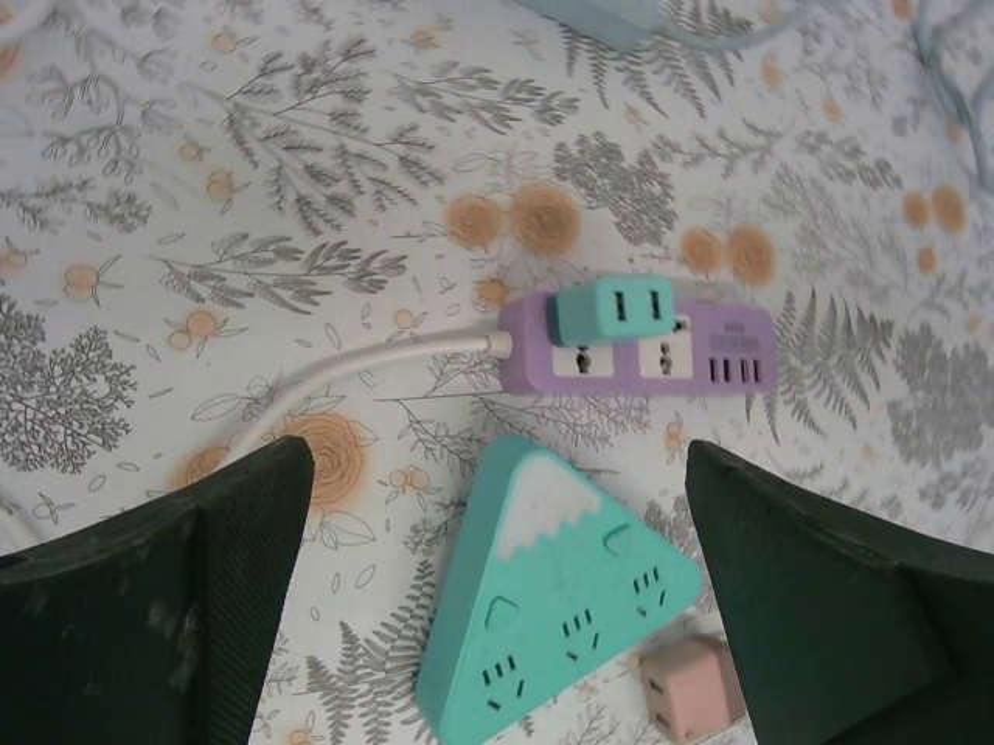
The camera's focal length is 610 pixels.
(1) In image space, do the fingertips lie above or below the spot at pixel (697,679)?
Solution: above
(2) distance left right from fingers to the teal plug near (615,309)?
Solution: right: 4.9cm
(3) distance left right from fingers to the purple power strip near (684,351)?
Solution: right: 9.9cm
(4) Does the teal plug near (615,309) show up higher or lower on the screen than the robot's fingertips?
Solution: higher
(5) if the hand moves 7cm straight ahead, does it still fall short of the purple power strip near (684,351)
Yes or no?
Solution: yes
